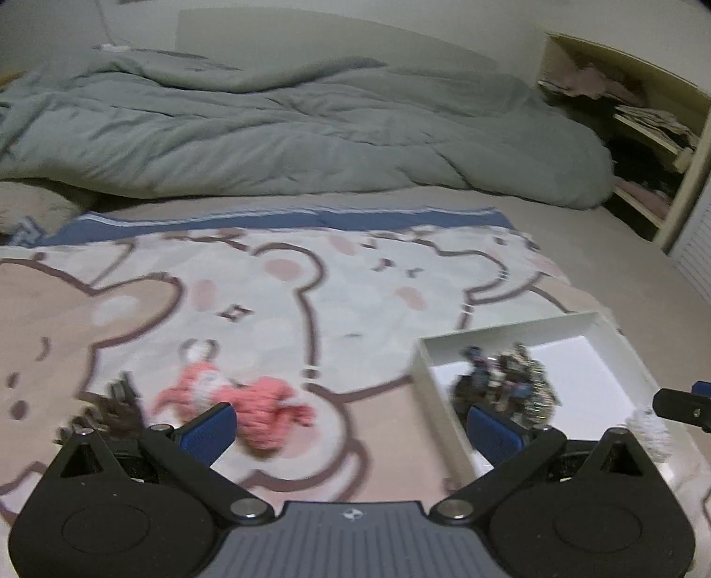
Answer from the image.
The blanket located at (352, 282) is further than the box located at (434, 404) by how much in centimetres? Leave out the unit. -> 15.2
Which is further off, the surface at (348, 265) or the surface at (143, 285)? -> surface at (348, 265)
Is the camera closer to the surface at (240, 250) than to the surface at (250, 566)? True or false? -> False.
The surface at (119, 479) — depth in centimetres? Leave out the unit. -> 5.6
